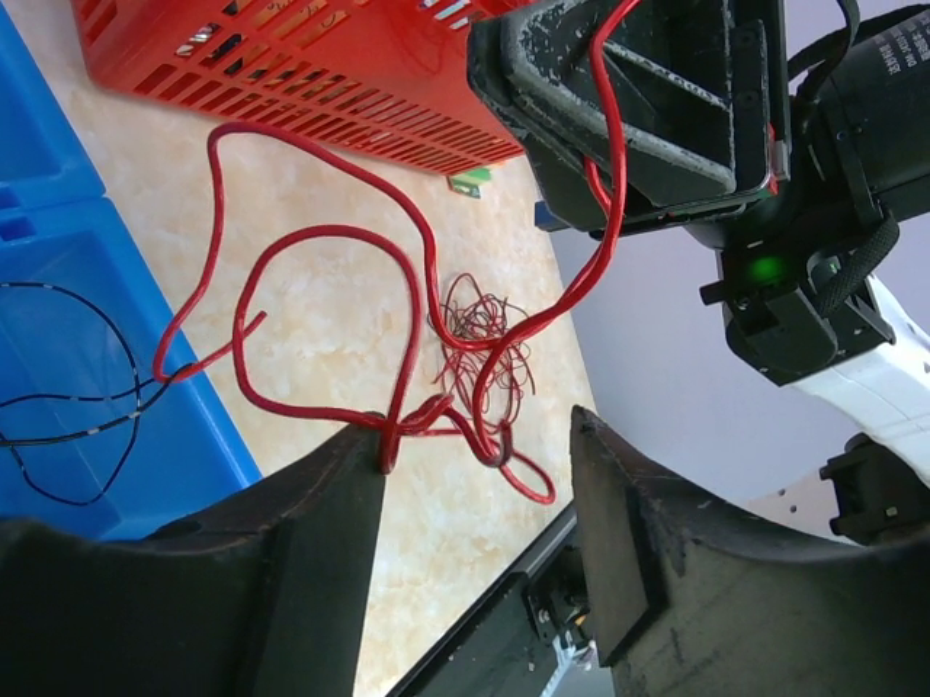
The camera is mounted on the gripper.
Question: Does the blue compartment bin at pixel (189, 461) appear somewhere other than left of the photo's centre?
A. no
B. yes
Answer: A. no

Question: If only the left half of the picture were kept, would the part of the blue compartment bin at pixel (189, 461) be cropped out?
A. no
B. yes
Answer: A. no

